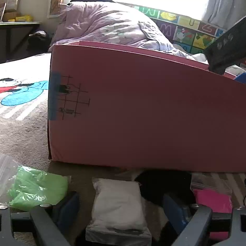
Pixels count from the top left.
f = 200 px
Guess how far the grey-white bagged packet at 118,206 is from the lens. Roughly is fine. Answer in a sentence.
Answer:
The grey-white bagged packet at 118,206 lies at roughly 13 cm from the camera.
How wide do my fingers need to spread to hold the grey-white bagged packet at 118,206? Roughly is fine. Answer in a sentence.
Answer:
The breadth of the grey-white bagged packet at 118,206 is about 4 cm.
